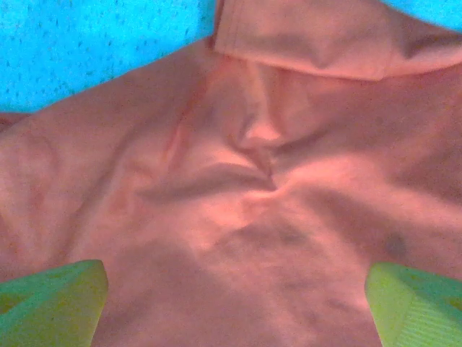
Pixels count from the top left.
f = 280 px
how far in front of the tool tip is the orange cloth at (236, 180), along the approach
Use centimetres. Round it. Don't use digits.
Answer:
Thirteen centimetres
